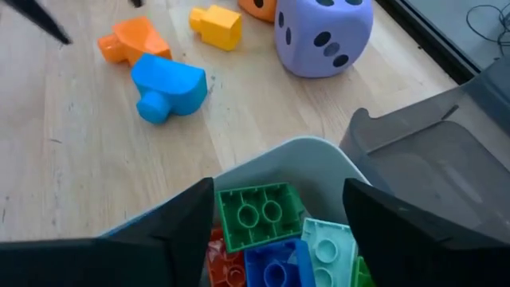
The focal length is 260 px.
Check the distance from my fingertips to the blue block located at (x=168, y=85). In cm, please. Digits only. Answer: 16.0
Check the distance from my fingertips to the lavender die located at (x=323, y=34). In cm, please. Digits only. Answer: 18.2
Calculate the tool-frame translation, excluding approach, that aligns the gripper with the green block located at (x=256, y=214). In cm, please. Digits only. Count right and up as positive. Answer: (-1.0, -3.1)
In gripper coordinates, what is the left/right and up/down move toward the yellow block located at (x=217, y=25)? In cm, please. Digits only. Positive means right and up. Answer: (-5.3, 8.0)
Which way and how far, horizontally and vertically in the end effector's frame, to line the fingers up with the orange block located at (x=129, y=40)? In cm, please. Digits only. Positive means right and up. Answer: (-13.6, 6.4)
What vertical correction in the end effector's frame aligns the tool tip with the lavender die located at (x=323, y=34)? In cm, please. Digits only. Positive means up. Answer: 6.8
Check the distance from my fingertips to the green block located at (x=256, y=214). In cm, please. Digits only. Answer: 4.0
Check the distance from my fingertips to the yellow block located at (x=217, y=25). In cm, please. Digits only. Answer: 22.8
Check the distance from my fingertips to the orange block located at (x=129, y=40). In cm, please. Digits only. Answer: 23.2
